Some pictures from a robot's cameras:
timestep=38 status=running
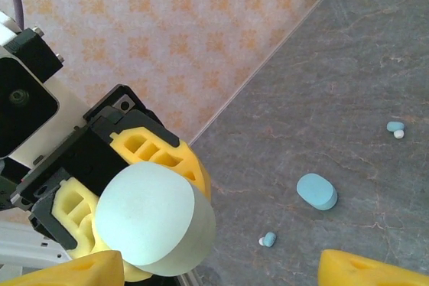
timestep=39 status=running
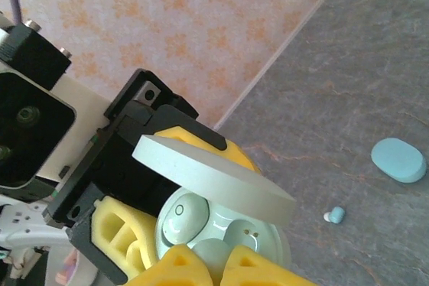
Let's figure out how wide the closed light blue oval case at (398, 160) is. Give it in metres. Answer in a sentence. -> From the image, the width of the closed light blue oval case at (398, 160) is estimated at 0.042 metres.
